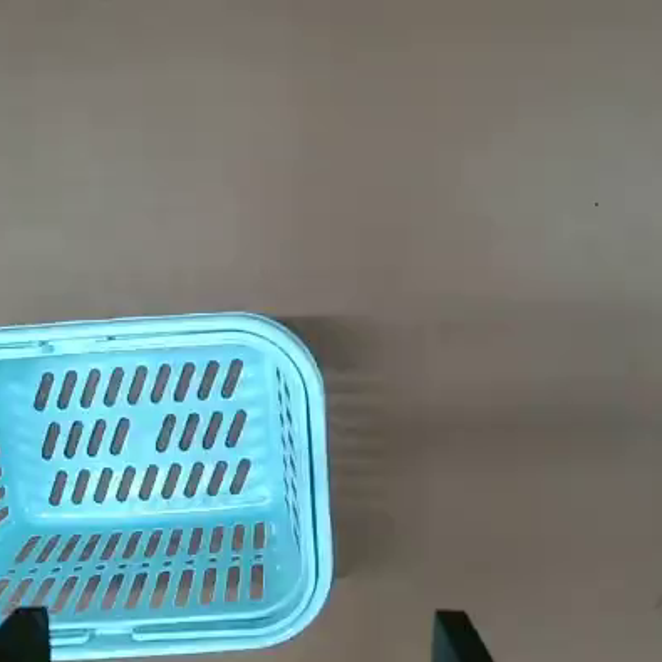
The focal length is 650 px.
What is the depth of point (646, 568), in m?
0.641
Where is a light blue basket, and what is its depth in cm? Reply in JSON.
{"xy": [121, 475], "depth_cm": 62.0}
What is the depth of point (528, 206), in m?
0.568
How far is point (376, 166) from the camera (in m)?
0.562
